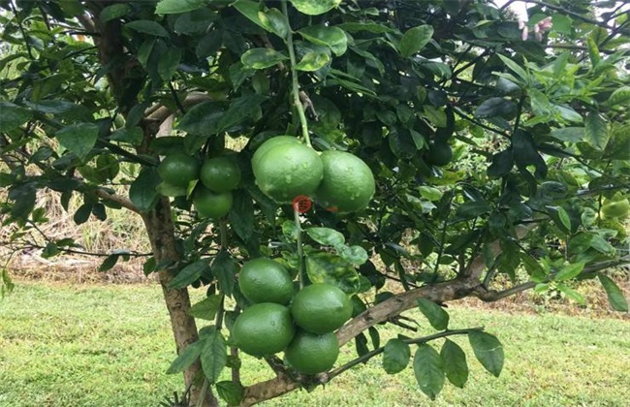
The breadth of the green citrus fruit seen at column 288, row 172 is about 6.3cm.
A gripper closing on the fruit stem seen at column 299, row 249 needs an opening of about 0.4cm.
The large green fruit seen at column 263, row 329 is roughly 6.6cm across.
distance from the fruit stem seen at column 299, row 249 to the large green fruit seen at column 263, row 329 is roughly 9.3cm
